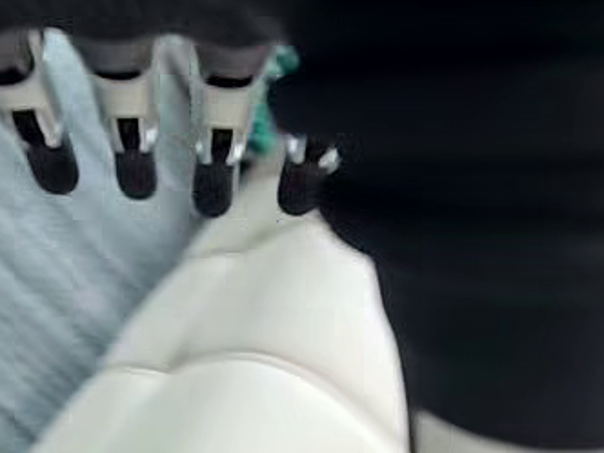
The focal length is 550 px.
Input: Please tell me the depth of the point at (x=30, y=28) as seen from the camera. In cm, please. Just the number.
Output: 8.1
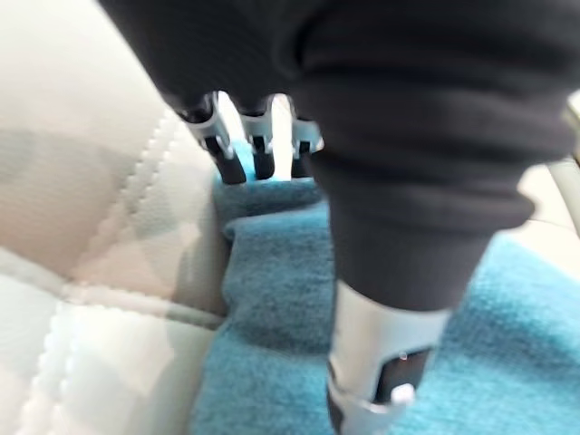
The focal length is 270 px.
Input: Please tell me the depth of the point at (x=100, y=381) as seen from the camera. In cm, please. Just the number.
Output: 9.5
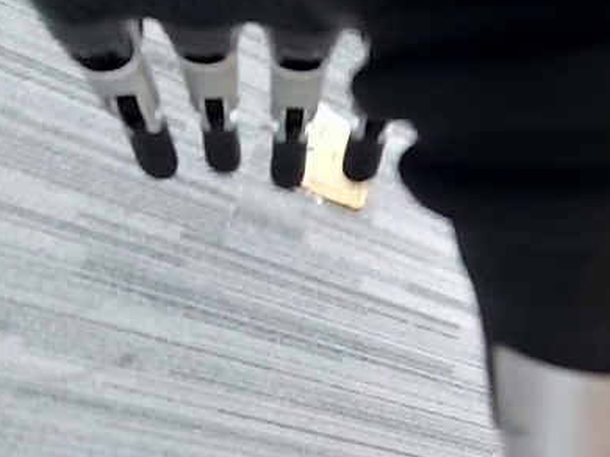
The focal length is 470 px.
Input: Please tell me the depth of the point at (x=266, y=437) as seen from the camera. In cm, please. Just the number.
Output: 58.0
